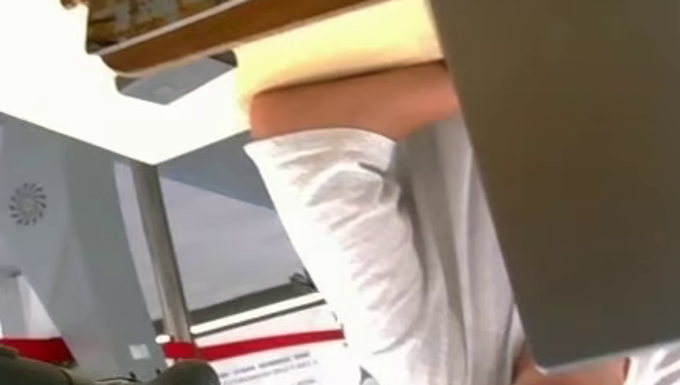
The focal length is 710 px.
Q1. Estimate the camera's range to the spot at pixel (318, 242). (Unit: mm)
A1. 588 mm

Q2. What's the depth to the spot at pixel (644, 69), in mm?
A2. 300 mm

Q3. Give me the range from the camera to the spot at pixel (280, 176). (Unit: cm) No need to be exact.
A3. 58 cm

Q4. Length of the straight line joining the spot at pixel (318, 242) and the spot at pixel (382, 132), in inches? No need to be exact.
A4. 4 in

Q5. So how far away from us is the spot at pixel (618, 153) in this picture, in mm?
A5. 287 mm

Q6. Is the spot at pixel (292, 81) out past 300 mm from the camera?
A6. Yep

